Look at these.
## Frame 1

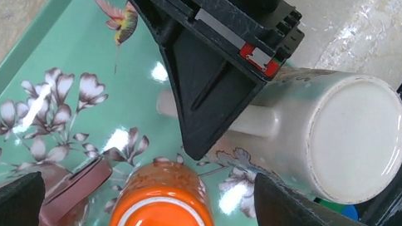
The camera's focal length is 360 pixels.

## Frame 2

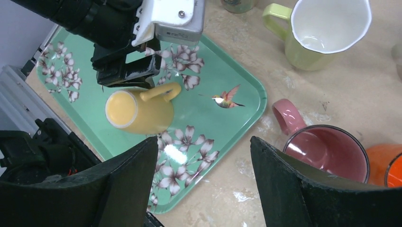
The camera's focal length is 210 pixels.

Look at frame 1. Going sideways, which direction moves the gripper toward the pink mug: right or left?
left

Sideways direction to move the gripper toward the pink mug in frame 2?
right

